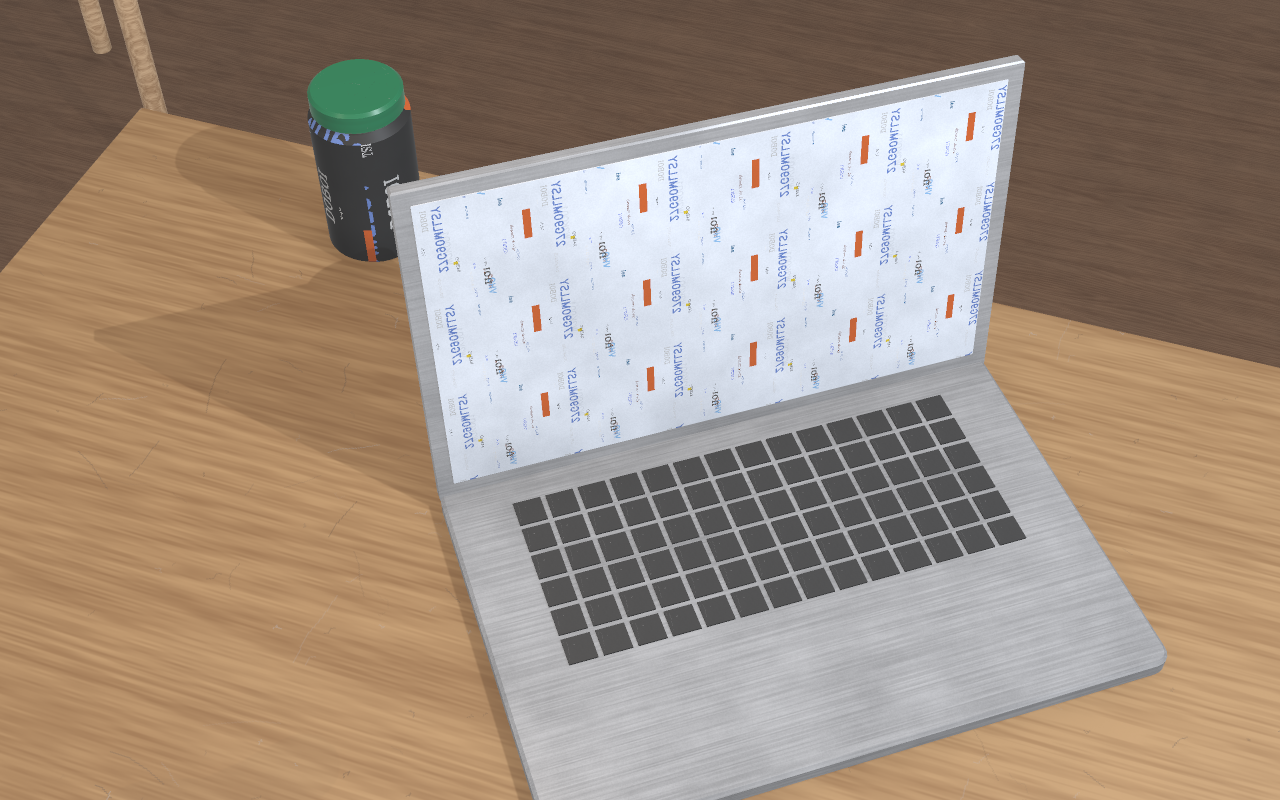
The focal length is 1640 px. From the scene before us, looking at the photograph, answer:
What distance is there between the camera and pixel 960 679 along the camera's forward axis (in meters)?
0.845

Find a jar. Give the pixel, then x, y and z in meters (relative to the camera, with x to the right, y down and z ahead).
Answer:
[361,153], at (-0.168, -0.149, 0.992)

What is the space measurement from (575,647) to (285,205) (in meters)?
0.413

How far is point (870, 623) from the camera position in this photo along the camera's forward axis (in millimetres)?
868

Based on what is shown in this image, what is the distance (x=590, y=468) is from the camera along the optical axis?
3.076 feet

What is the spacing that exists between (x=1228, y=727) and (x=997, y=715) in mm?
120

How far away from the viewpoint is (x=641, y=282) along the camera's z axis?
2.851ft

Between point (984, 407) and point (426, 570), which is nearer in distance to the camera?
point (426, 570)

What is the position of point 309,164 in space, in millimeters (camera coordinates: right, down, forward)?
(-228, -163, 1132)

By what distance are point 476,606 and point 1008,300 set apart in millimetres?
1401

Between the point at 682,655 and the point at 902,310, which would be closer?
the point at 682,655

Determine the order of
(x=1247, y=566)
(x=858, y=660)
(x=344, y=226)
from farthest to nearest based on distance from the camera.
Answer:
(x=344, y=226) > (x=1247, y=566) > (x=858, y=660)

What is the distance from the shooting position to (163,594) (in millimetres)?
894

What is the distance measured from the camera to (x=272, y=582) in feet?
2.950

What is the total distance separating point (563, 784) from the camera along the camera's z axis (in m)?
0.805

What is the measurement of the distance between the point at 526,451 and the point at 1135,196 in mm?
1573

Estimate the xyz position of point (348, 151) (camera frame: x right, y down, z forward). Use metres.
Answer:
(-0.176, -0.150, 0.991)

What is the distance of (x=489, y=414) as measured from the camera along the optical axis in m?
0.895
